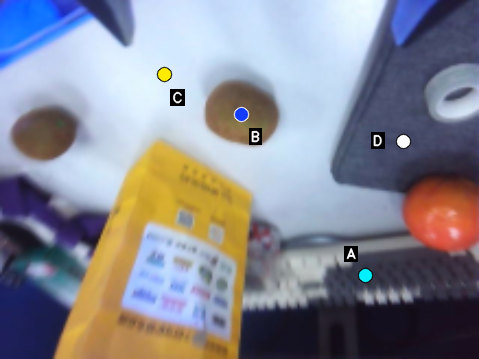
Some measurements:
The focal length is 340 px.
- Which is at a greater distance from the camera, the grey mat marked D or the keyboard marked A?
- the keyboard
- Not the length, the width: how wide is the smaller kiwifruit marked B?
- 7 cm
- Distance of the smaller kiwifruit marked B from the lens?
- 30 cm
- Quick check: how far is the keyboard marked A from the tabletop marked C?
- 41 cm
